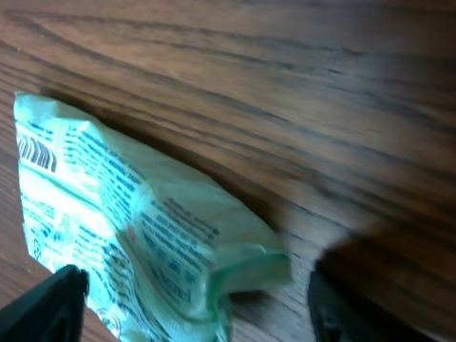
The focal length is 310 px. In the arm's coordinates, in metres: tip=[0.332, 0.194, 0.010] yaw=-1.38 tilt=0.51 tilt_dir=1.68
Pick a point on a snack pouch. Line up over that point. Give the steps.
Snack pouch: at (133, 218)
Going straight down, the gripper lands at: (202, 282)
Error right in the image ≈ -0.022 m
Error up in the image ≈ 0.020 m
Image right, in the arm's axes = (cos(yaw), sin(yaw)) = (cos(-1.38), sin(-1.38)) = (0.190, -0.982)
Image up, in the arm's axes = (-sin(yaw), cos(yaw)) = (0.982, 0.190)
Move = error right × image right + error up × image up = -0.022 × (0.190, -0.982) + 0.020 × (0.982, 0.190) = (0.015, 0.025) m
Target = tip + move = (0.332, 0.194) + (0.015, 0.025) = (0.347, 0.219) m
Distance to move = √(0.015² + 0.025²) = 0.029 m
Lined up already (within 0.02 m)? 0.029 ≥ 0.02, so no
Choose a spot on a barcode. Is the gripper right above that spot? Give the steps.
Barcode: at (36, 153)
Going straight down, the gripper lands at: (202, 282)
Error right in the image ≈ -0.076 m
Error up in the image ≈ 0.029 m
Image right, in the arm's axes = (cos(yaw), sin(yaw)) = (cos(-1.38), sin(-1.38)) = (0.190, -0.982)
Image up, in the arm's axes = (-sin(yaw), cos(yaw)) = (0.982, 0.190)
Move = error right × image right + error up × image up = -0.076 × (0.190, -0.982) + 0.029 × (0.982, 0.190) = (0.014, 0.080) m
Target = tip + move = (0.332, 0.194) + (0.014, 0.080) = (0.346, 0.274) m
Distance to move = √(0.014² + 0.080²) = 0.081 m
Lined up (within 0.02 m)? 0.081 ≥ 0.02, so no
